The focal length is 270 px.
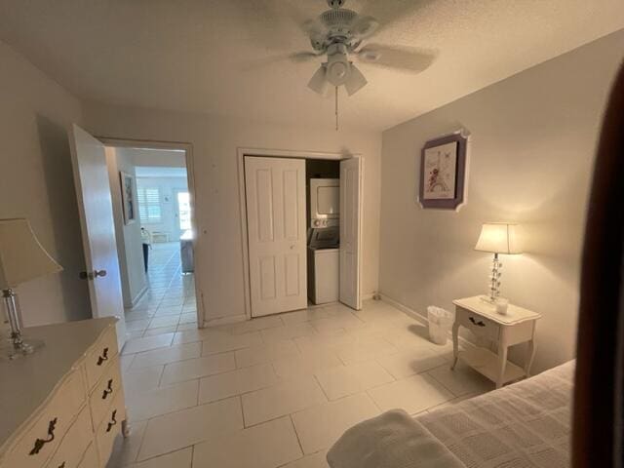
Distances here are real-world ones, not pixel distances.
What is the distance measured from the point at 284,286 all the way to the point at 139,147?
2.19 meters

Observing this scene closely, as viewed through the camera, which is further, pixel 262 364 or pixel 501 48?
pixel 262 364

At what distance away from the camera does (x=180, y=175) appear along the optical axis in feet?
27.4

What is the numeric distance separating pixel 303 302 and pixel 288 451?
205 cm

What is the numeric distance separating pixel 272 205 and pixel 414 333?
7.02 ft

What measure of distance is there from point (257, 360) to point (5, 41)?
2.74m

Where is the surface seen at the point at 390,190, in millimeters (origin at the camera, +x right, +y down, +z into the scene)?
(1008, -557, 3500)

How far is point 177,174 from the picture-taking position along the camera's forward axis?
7891mm

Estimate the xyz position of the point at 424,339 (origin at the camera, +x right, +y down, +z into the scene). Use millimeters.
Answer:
(1141, 1072, 2760)

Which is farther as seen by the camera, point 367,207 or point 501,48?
point 367,207

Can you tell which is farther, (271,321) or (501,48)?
(271,321)

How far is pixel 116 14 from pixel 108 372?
6.14 ft

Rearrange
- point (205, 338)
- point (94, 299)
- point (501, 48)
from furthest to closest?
point (205, 338) → point (94, 299) → point (501, 48)

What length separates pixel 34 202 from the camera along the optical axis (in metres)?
1.77

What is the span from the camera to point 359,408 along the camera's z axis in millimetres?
1896

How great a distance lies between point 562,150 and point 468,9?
1138 millimetres

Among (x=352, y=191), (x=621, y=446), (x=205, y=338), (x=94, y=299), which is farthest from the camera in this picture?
(x=352, y=191)

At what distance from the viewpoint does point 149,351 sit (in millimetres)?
2600

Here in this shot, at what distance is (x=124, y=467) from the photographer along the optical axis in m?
1.50

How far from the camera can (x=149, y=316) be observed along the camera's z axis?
339 cm

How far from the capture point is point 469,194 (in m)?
2.47

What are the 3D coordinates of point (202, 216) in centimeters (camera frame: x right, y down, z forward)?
(-119, -18, 294)

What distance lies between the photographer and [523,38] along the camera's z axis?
1.62m
